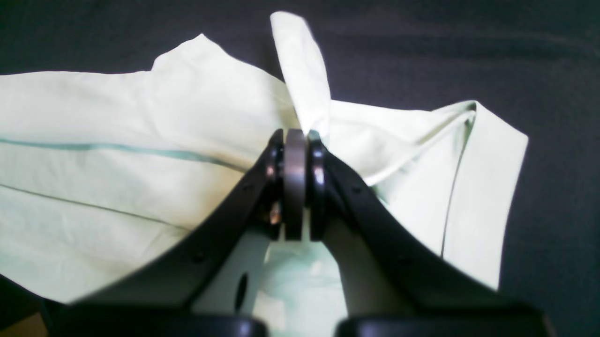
**Question:** How far into the scene is the surface at x=127, y=225, counting from the camera in centimeters? Use a full sentence.
**Answer:** The estimated depth of the surface at x=127, y=225 from the camera is 22.2 cm.

**Question:** Calculate the distance from the surface at x=68, y=103 to the T-shirt @ x=140, y=122. I need it in centimeters. Use a full sentence.
**Answer:** Measured in 3D, the distance from the surface at x=68, y=103 to the T-shirt @ x=140, y=122 is 6.6 cm.

**Question:** Tell me the distance from the viewpoint to the T-shirt @ x=140, y=122. I need it in centimeters. Use a full sentence.
**Answer:** Along the camera's viewing axis, the T-shirt @ x=140, y=122 is 19.8 cm out.

**Question:** camera to the surface at x=223, y=232 distance pls
I need it in centimeters. Use a full sentence.
**Answer:** The camera sees the surface at x=223, y=232 at a depth of 6.6 cm.

**Question:** So which is further, the surface at x=68, y=103 or the surface at x=519, y=30? Use a full sentence.
**Answer:** Measured from the camera, the farther of the surface at x=68, y=103 and the surface at x=519, y=30 is the surface at x=68, y=103.

**Question:** Measure the straight-line distance from the surface at x=223, y=232 to the surface at x=323, y=24. I need it in centimeters. Use a full sentence.
**Answer:** From the surface at x=223, y=232 to the surface at x=323, y=24 it is 18.5 cm.

**Question:** Say the depth of the surface at x=558, y=115. I need it in centimeters. Use a full sentence.
**Answer:** Along the camera's viewing axis, the surface at x=558, y=115 is 18.0 cm out.

**Question:** Estimate the camera's range to the surface at x=323, y=24. I need it in centimeters. Use a full sentence.
**Answer:** The distance from the camera to the surface at x=323, y=24 comes out to 19.5 cm.

